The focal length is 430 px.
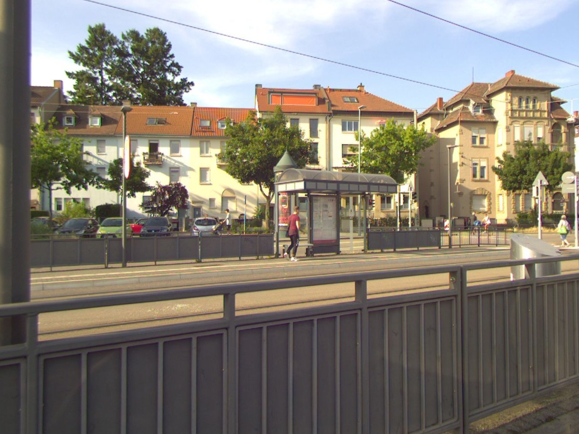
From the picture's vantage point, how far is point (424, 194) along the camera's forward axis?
58.0 meters

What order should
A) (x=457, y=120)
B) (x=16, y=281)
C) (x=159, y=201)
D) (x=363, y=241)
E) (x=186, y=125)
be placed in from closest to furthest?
(x=16, y=281)
(x=363, y=241)
(x=159, y=201)
(x=186, y=125)
(x=457, y=120)

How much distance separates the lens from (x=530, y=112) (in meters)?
50.9

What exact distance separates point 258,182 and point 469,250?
991 inches

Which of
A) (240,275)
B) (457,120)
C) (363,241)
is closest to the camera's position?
(240,275)

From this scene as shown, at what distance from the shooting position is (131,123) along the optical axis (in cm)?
4732

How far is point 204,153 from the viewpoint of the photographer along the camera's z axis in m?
47.8

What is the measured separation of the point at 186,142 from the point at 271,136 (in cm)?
1535

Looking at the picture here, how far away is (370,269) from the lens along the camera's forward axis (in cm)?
1217

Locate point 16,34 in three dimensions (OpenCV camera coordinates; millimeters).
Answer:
(-903, -581, 1392)

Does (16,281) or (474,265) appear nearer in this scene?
(16,281)

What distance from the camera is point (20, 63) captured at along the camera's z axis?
140cm

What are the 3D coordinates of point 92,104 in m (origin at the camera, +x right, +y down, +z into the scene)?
(-23.18, -12.75, 49.92)

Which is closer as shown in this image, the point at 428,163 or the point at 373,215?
the point at 373,215

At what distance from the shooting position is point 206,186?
4788 centimetres

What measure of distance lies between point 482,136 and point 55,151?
46709 millimetres

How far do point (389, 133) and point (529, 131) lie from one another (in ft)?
72.6

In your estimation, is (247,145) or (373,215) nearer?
(247,145)

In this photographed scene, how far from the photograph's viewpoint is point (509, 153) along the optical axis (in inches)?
1695

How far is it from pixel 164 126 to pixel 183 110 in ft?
14.4

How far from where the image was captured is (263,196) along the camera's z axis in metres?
48.6

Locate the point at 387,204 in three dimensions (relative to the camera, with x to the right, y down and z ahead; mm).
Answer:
(10958, -1366, 49020)

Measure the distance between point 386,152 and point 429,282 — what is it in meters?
30.2
